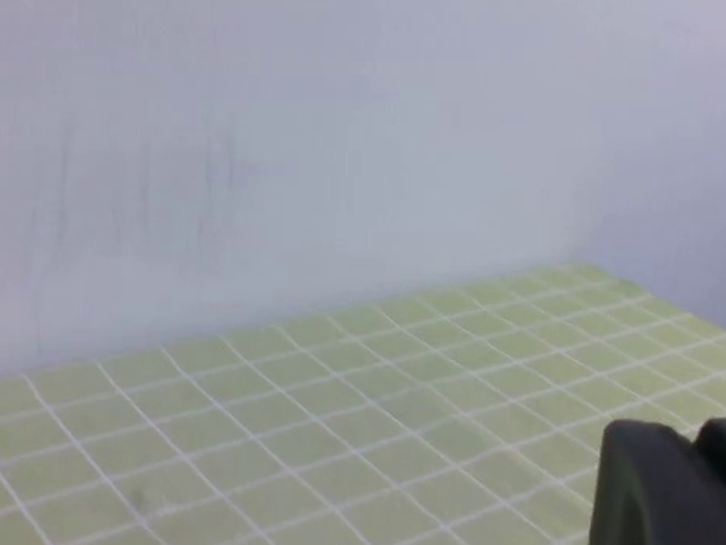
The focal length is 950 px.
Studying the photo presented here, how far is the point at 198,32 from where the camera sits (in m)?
0.59

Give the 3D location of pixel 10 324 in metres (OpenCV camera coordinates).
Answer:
(-0.221, 0.033, 0.591)

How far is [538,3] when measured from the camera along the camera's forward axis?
30.06 inches

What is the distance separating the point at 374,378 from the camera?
66.0 cm

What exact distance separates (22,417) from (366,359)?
0.791ft

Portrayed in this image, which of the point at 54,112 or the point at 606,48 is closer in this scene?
the point at 54,112

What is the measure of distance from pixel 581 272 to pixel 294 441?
0.42 m

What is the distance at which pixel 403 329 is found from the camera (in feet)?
2.42

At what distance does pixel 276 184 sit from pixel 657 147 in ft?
1.43

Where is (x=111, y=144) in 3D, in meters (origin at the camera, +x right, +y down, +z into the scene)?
(-0.155, -0.079, 0.585)

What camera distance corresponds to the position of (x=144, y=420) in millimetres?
570

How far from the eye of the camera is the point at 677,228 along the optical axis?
1.02 metres

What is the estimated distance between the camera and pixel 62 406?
57.2 cm

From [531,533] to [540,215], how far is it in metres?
0.40

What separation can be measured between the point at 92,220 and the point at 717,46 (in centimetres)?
62.9

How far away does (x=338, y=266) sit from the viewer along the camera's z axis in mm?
745

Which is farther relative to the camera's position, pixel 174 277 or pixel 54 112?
pixel 174 277

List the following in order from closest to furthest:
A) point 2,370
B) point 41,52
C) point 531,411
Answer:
1. point 41,52
2. point 2,370
3. point 531,411

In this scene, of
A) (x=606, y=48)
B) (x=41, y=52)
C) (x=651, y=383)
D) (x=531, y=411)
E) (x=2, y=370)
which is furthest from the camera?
(x=606, y=48)

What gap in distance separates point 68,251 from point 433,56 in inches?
12.00

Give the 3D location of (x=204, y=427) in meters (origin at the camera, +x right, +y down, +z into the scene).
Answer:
(-0.096, 0.094, 0.574)

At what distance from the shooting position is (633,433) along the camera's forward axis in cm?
11.0

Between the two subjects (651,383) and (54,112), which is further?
(651,383)
